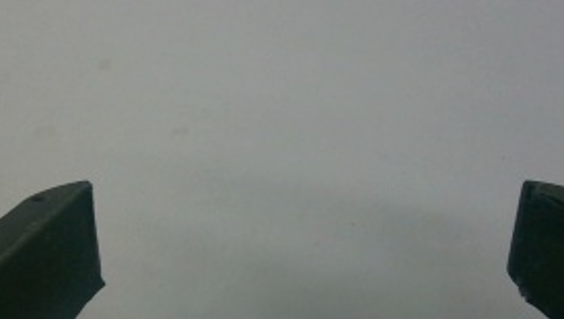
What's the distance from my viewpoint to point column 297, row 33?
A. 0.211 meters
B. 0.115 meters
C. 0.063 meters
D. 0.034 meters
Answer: A
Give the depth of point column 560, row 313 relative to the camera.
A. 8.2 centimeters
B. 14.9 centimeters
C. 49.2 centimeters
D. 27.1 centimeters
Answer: A
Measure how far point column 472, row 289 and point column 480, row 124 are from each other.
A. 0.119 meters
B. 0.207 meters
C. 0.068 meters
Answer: C
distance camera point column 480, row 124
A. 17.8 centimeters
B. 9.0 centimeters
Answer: A
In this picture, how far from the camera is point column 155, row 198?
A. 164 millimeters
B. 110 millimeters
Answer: A
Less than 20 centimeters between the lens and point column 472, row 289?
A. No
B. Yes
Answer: B
